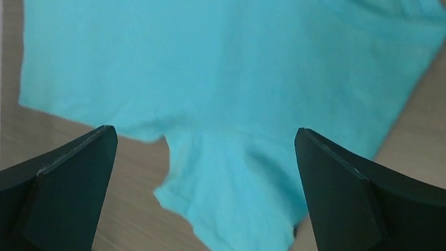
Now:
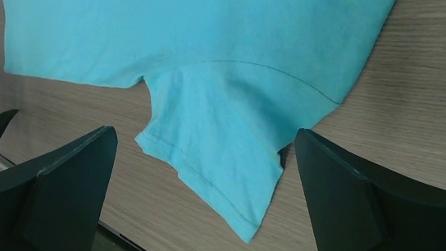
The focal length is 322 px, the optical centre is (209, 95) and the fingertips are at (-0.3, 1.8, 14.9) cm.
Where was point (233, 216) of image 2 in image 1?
out of view
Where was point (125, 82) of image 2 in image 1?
[146, 136]
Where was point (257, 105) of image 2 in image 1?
[273, 178]
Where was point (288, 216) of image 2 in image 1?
out of view
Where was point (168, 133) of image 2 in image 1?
[186, 190]
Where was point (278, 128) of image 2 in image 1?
[292, 203]
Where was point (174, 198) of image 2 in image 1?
[186, 249]
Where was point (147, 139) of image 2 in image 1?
[165, 193]
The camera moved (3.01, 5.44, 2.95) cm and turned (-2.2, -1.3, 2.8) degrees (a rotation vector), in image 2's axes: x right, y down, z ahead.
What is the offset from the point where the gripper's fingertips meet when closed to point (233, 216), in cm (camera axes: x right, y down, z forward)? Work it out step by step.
Same point in image 1: out of view, so can't triangulate
Estimated depth ≈ 30.4 cm
Right of the camera = (x − centre x) × depth ÷ focal length = (233 − 209) × 30.4 ÷ 322 = 2.3 cm
Down from the camera = (y − centre y) × depth ÷ focal length = (216 − 95) × 30.4 ÷ 322 = 11.4 cm
Offset = (right, down, depth) − fingertips = (2.3, 11.4, 30.4) − (-0.3, 1.8, 14.9) = (2.6, 9.6, 15.5) cm
Would closing now pinch that exact spot? no
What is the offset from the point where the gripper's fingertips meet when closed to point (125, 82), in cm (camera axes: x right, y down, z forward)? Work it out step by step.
Same point in image 1: (146, 136)
Lens distortion: small
Corrected for the turn = (146, 136) rotated by (2.2, 1.3, -2.8) degrees = (156, 126)
Parallax in y = 126 − 82 = 44 px
Pixels from centre = 126 − 95 = 31 px
Depth = (focal length × move down − pixels from centre × move ahead) ÷ parallax = (322 × 5.44 − 31 × 2.95) ÷ 44 = (1751.68 − 91.45) ÷ 44 = 1660.23 ÷ 44 = 37.7 cm
Right of the camera = (x − centre x) × depth ÷ focal length = (125 − 209) × 37.7 ÷ 322 = -9.8 cm
Down from the camera = (y − centre y) × depth ÷ focal length = (82 − 95) × 37.7 ÷ 322 = -1.5 cm
Offset = (right, down, depth) − fingertips = (-9.8, -1.5, 37.7) − (-0.3, 1.8, 14.9) = (-9.5, -3.3, 22.8) cm
Would closing now pinch that exact spot? no
